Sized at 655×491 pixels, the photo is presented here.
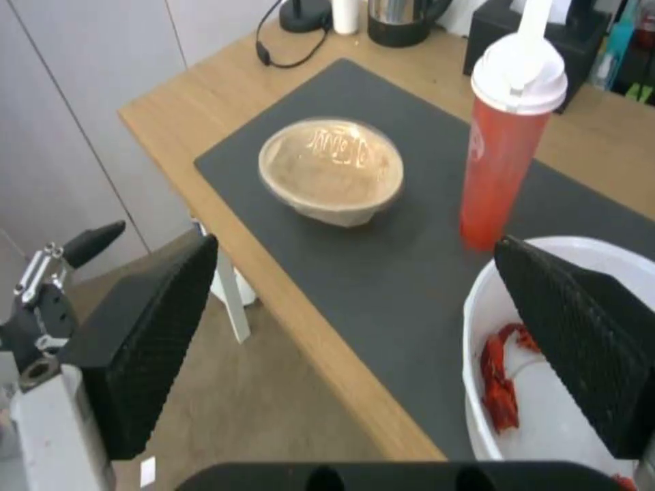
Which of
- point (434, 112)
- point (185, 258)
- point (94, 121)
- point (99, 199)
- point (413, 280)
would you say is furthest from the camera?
point (99, 199)

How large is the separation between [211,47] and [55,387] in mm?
1390

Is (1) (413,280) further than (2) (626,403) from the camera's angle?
Yes

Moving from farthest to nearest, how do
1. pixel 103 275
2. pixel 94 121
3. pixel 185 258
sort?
pixel 103 275, pixel 94 121, pixel 185 258

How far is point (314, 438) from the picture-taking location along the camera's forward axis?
1128 mm

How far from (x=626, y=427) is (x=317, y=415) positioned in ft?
3.857

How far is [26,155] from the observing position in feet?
3.691

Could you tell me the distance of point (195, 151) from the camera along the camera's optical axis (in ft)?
2.068

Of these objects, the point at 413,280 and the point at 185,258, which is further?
the point at 413,280

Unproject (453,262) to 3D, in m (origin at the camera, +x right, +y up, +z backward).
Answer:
(0.169, -0.018, -0.449)

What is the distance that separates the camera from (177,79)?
791 mm

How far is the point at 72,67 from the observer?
1085 millimetres

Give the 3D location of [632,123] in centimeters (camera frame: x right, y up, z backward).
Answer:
(53.4, 16.0, -57.8)

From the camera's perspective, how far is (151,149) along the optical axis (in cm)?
64.7

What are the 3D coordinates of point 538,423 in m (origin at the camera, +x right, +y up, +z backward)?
(0.215, -0.138, -0.336)

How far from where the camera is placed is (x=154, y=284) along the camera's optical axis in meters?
0.089

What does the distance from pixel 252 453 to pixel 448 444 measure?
37.66 inches

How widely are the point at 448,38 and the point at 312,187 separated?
1.695ft

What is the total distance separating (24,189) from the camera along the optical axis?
1.171 metres

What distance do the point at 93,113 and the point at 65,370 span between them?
141.6 centimetres

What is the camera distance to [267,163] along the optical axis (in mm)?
491

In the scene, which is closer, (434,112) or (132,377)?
(132,377)

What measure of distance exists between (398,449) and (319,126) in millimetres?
364
